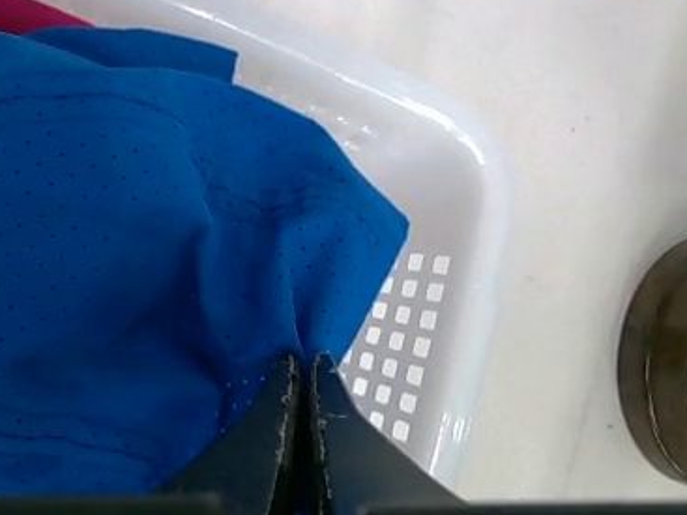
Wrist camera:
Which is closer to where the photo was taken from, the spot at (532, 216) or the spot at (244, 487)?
The spot at (244, 487)
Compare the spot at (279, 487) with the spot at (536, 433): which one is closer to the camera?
The spot at (279, 487)
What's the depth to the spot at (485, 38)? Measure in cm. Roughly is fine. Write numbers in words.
Thirty-nine centimetres
